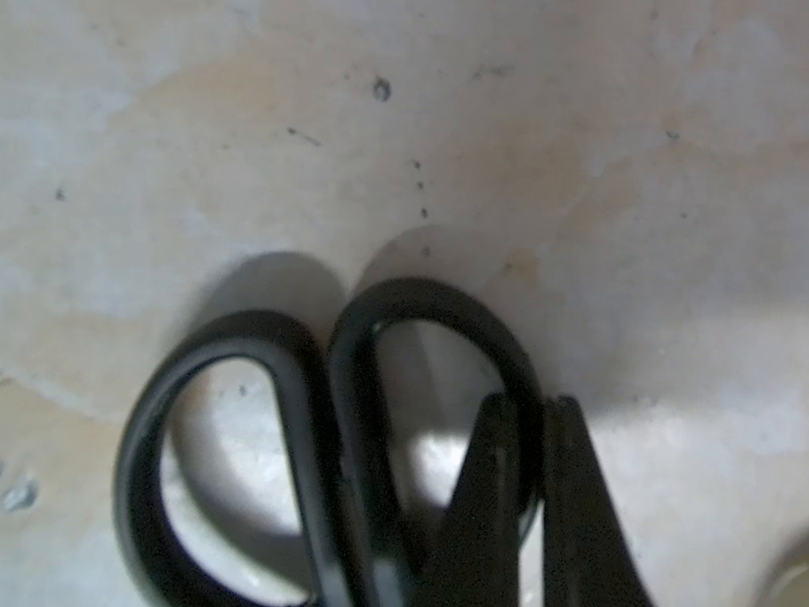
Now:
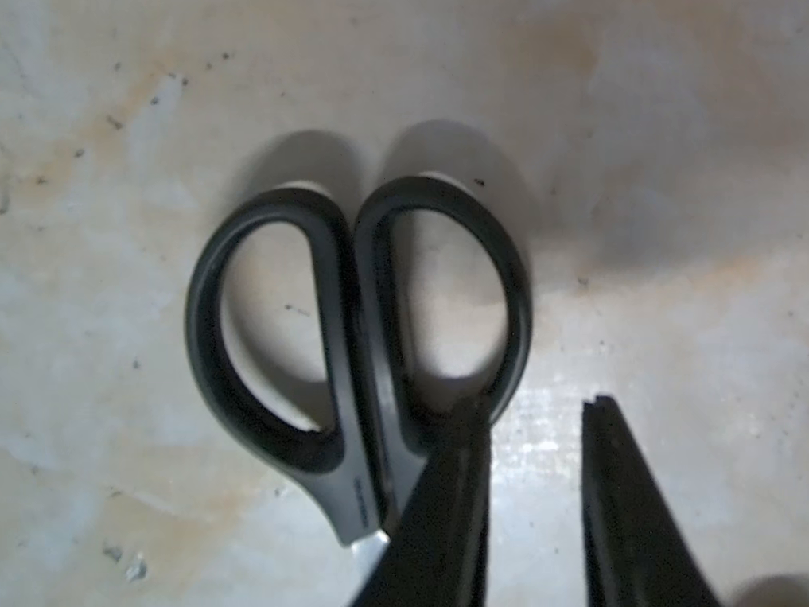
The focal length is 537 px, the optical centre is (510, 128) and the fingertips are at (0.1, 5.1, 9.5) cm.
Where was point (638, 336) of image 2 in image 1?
[725, 210]
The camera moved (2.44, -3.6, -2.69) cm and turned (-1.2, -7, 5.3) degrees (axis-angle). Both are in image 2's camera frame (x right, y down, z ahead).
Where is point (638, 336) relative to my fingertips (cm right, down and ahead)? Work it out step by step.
Same point in image 1: (725, 210)
Lens distortion: small
With the camera's turn undone = (725, 210) rotated by (1.2, 7, -5.3) degrees = (811, 179)
Shift in x = 811 - 638 = 173 px
Pixels from centre = 811 - 510 = 301 px
Depth = (focal length * move right - pixels from centre * move ahead) / shift = (537 * 2.44 - 301 * (-2.69)) / 173 = (1310.28 - (-809.69)) / 173 = 2119.97 / 173 = 12.3 cm
Right of the camera ~ 2.9 cm
Down from the camera ~ 4.5 cm
From the fingertips = (right, down, depth) - fingertips = (2.9, 4.5, 12.3) - (0.1, 5.1, 9.5) = (2.8, -0.6, 2.8) cm
Between the fingers? no
